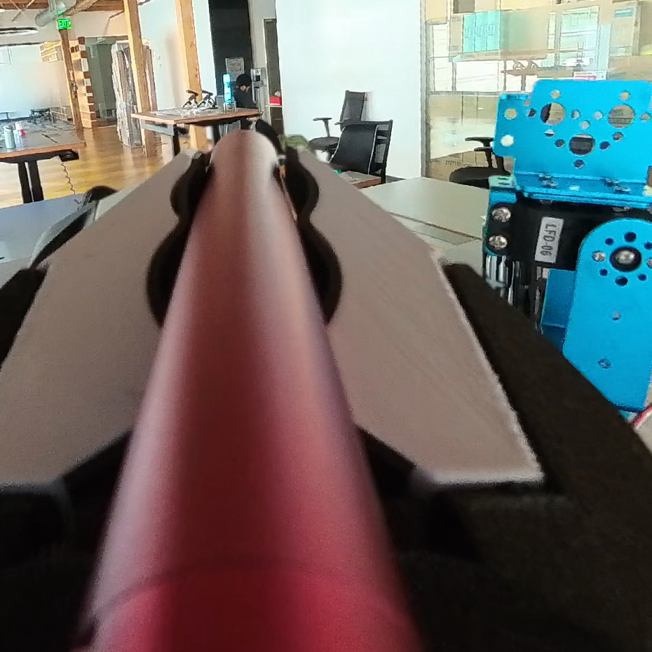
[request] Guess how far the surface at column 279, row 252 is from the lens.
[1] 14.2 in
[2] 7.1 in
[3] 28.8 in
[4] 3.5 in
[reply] 4
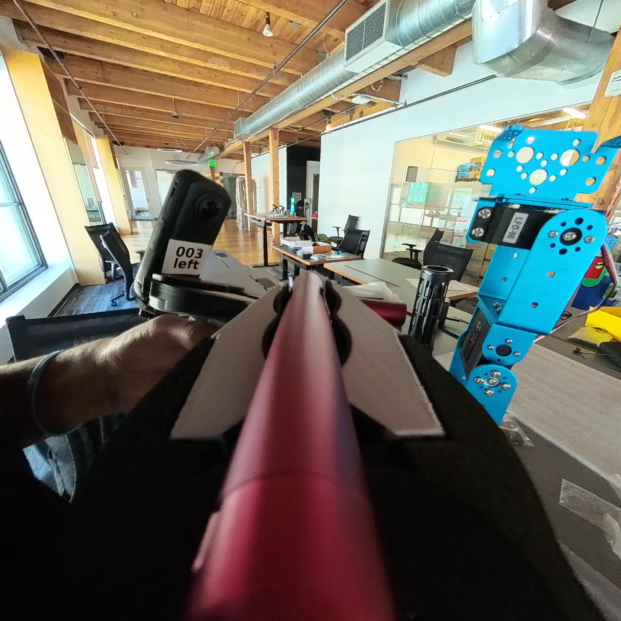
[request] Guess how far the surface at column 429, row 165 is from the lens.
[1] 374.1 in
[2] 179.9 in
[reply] 2
